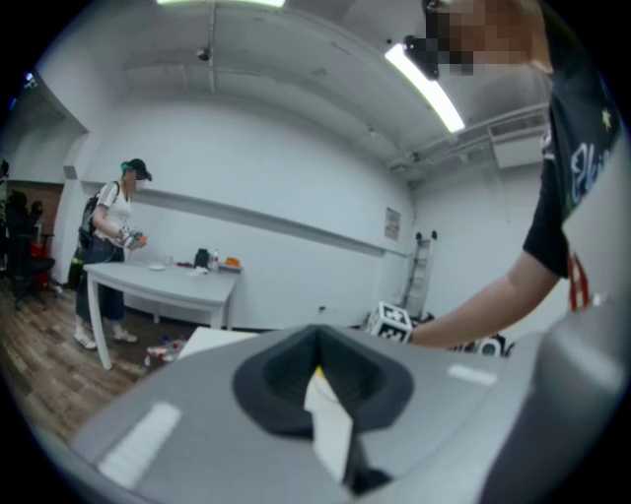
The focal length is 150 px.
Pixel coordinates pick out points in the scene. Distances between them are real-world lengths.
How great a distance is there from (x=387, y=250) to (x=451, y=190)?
1.710 meters

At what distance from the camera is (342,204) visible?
6.694ft

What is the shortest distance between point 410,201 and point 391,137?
141.8 centimetres

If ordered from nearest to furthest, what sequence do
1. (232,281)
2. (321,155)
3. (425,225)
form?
(232,281), (321,155), (425,225)

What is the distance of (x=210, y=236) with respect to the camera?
4.712 feet

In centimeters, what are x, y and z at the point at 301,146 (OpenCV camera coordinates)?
(-21.5, -141.9, 175.5)

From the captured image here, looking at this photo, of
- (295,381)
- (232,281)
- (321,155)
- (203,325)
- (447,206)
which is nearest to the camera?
(295,381)

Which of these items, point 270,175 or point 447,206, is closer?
point 270,175

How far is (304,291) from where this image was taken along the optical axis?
6.290 feet

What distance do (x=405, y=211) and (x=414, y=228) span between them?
0.430 meters

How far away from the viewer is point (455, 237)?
198.5 cm

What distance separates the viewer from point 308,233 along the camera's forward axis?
6.305ft

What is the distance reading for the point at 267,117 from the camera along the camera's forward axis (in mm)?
1538

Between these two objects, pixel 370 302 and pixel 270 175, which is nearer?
pixel 270 175

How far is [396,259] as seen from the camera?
2655 mm

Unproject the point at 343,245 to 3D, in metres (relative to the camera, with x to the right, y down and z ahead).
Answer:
(0.389, -0.082, 2.163)

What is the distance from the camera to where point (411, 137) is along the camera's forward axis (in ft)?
6.100

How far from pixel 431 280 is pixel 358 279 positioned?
1.404 m

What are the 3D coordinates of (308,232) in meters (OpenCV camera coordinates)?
(-0.118, -0.241, 1.922)

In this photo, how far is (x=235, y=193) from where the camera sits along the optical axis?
145.7cm

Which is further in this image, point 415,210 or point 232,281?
point 415,210

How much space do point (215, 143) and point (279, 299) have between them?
2.061 metres

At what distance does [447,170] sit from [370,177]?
1.667 m
